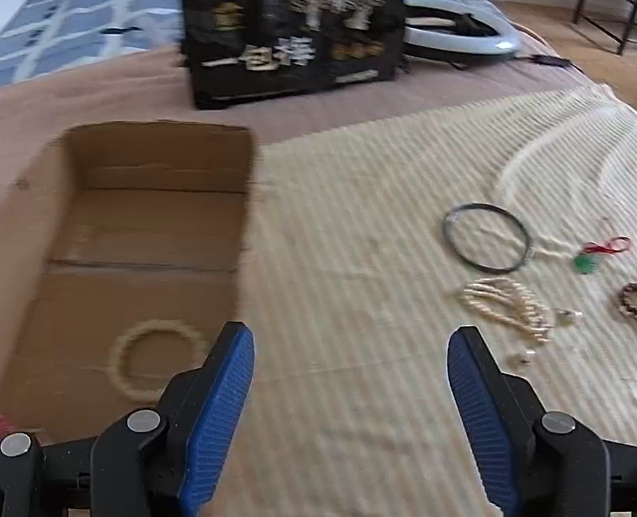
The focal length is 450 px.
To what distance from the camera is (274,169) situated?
14.57 inches

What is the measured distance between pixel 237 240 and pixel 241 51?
8.28 inches

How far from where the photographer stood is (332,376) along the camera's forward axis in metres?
0.257

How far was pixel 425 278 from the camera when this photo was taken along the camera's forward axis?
0.303m

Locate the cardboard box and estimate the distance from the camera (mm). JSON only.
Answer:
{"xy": [39, 227], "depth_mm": 287}

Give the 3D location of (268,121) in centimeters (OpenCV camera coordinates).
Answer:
(-5.0, -13.2, 42.2)

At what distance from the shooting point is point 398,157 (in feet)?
1.259

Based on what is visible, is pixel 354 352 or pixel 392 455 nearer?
pixel 392 455

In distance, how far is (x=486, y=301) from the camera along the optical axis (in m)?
0.293

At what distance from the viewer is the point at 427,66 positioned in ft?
1.692

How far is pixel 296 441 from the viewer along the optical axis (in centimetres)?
23.2

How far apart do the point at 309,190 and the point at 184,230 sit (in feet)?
0.341

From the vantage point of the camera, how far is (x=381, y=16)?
0.422m

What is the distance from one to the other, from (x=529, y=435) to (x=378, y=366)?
0.630 ft

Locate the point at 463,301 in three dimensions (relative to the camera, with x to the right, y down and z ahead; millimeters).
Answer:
(96, 30, 292)

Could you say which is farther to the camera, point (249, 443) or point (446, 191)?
point (446, 191)

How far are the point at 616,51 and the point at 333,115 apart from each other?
1800 mm

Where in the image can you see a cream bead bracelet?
(156,355)

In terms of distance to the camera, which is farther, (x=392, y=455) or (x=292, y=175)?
(x=292, y=175)
